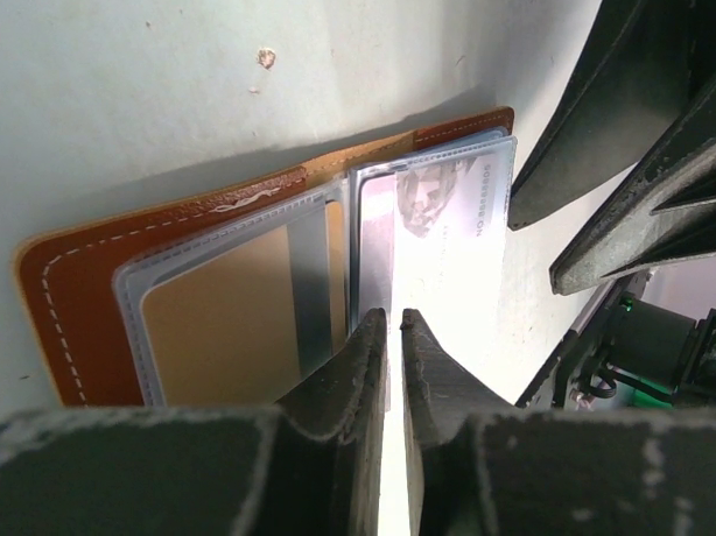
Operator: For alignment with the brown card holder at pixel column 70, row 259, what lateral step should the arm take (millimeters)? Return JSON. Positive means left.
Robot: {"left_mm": 53}
